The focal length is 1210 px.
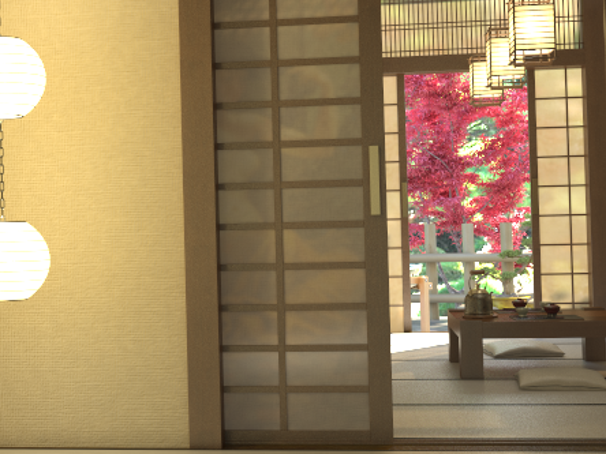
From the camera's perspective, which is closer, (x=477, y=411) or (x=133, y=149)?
(x=133, y=149)

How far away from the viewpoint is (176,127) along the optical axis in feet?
17.3

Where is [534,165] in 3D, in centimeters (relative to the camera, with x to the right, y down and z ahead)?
(196, -53, 1062)

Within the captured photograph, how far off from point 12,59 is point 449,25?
260 inches

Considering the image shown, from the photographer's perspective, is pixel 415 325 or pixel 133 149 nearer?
pixel 133 149

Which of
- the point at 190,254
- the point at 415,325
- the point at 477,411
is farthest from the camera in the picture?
the point at 415,325

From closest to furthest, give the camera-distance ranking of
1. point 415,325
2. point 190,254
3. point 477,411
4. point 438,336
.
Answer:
point 190,254 → point 477,411 → point 438,336 → point 415,325

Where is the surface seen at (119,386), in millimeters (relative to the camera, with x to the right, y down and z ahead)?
(-806, 703, 5284)

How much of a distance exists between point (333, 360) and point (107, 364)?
100cm

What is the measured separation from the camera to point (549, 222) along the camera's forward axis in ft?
34.9

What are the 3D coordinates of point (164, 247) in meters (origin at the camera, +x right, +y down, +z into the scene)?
(-0.61, 0.09, 5.27)

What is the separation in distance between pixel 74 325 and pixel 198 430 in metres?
0.71

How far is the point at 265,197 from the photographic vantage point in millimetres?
5383

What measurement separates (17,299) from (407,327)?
21.2ft

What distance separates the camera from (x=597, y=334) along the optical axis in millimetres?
7380

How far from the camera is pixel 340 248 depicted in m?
5.37

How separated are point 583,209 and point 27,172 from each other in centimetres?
641

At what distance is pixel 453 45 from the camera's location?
10.5 metres

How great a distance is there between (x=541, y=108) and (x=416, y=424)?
5.43 metres

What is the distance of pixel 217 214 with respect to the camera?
17.3 feet

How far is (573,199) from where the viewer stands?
34.8 feet

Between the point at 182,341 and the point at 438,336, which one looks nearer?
the point at 182,341

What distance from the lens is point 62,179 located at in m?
5.29
